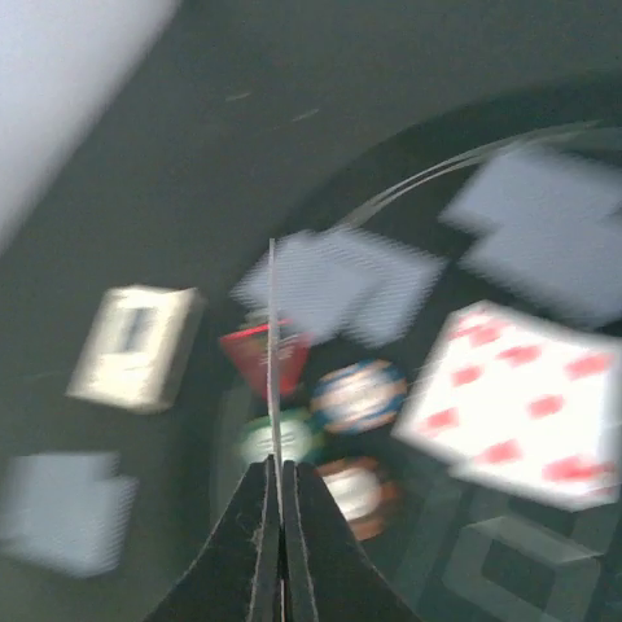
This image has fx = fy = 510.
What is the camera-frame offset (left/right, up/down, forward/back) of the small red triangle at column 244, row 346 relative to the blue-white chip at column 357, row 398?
6.9 centimeters left / 2.7 centimeters up / 5.2 centimeters forward
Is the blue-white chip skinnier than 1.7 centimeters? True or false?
false
